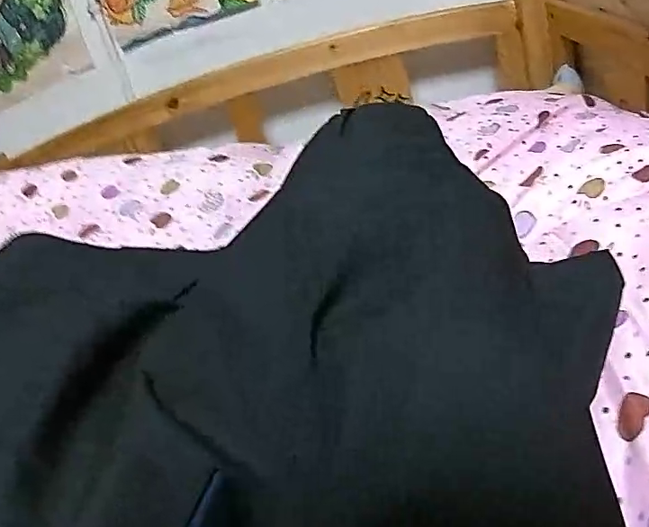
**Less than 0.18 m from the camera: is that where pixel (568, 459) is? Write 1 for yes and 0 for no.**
1

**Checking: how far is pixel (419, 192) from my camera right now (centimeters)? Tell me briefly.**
The distance from the camera to pixel (419, 192) is 20.2 cm.

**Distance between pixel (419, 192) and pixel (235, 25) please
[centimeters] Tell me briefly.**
As the crow flies, pixel (419, 192) to pixel (235, 25) is 80.6 cm.

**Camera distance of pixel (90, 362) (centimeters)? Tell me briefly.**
From the lens, pixel (90, 362) is about 16.0 cm away.

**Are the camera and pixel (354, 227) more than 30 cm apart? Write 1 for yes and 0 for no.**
0

